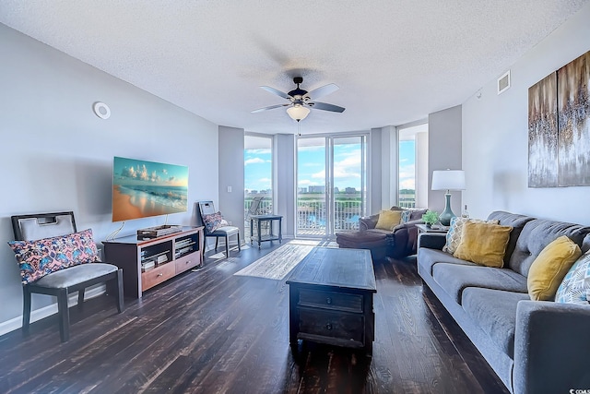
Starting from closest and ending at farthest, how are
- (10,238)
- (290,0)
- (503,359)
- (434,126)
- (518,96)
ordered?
(503,359) < (290,0) < (10,238) < (518,96) < (434,126)

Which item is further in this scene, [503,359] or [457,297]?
[457,297]

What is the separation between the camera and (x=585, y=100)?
1855 mm

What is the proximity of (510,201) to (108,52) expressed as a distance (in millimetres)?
4451

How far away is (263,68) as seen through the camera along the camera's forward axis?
2797 mm

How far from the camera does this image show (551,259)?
5.03ft

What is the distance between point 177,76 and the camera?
118 inches

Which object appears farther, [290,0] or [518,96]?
[518,96]

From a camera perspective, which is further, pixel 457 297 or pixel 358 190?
pixel 358 190

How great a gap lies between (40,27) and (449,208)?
475 cm

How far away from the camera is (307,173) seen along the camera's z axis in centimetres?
627

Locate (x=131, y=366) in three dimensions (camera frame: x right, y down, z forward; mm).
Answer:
(-1068, 1107, 1703)

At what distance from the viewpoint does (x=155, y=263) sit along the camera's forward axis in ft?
10.2

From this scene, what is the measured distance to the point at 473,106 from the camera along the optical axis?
373 centimetres

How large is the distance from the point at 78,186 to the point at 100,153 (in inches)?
17.3

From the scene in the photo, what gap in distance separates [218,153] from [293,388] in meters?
4.57

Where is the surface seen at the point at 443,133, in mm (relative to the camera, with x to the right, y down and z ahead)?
(2509, -1072, 4398)

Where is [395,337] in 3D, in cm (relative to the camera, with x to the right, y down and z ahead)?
(78, 109, 203)

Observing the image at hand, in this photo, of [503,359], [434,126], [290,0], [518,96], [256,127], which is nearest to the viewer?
[503,359]

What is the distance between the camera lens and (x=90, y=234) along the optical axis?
254cm

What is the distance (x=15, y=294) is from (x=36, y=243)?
1.78 ft

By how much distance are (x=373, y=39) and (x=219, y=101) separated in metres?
2.36

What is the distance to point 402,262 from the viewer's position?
4.14 m
